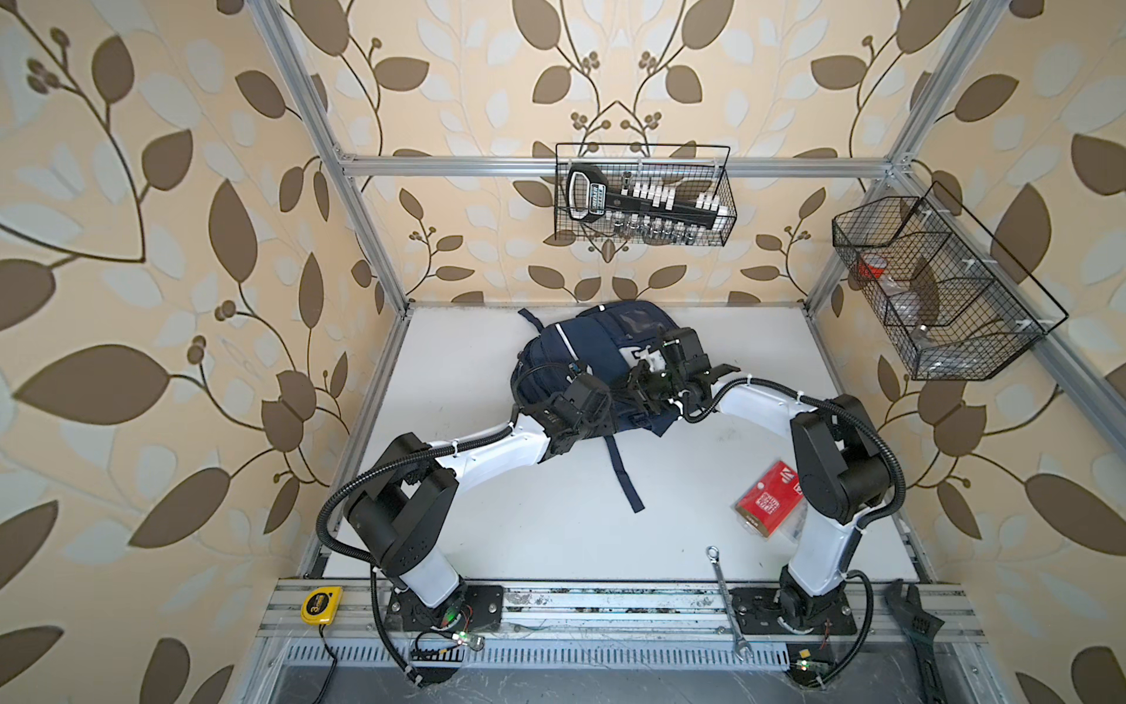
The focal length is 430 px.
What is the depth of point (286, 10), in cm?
75.1
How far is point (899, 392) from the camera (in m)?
0.937
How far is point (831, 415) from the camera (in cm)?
55.1
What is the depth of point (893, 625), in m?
0.745
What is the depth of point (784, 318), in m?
1.208
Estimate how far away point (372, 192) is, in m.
1.007
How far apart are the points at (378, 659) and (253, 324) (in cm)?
59.7
